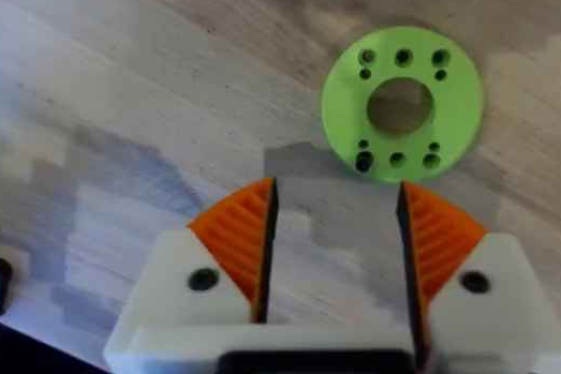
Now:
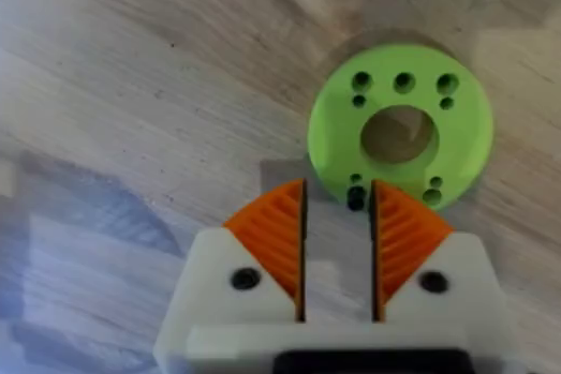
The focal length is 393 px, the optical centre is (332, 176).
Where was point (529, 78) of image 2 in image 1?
[515, 57]
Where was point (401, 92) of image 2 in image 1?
[402, 66]
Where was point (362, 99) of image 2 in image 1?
[367, 72]
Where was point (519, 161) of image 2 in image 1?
[510, 133]
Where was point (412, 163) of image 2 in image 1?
[413, 134]
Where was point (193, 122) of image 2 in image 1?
[223, 98]
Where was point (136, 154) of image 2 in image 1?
[173, 127]
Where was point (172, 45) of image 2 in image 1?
[208, 31]
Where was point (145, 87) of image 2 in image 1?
[183, 67]
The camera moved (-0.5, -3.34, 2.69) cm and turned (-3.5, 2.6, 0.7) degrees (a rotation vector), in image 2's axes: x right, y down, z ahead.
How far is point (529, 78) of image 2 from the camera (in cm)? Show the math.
Match in image 1: (515, 57)
Lens distortion: small
With the camera's turn undone = (515, 57) rotated by (3.5, -2.6, -0.7) degrees = (496, 31)
Shift in y = 31 - 78 = -47 px
Pixels from centre = 31 - 176 = -145 px
Depth = (focal length * move down - pixels from centre * move ahead) / shift = (393 * (-3.34) - (-145) * 2.69) / (-47) = (-1312.62 - (-390.05)) / (-47) = -922.57 / (-47) = 19.6 cm
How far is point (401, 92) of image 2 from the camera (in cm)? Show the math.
Match in image 1: (402, 66)
Lens distortion: small
With the camera's turn undone = (402, 66) rotated by (3.5, -2.6, -0.7) degrees = (383, 40)
Shift in y = 40 - 92 = -52 px
Pixels from centre = 40 - 176 = -136 px
Depth = (focal length * move down - pixels from centre * move ahead) / shift = (393 * (-3.34) - (-136) * 2.69) / (-52) = (-1312.62 - (-365.84)) / (-52) = -946.78 / (-52) = 18.2 cm
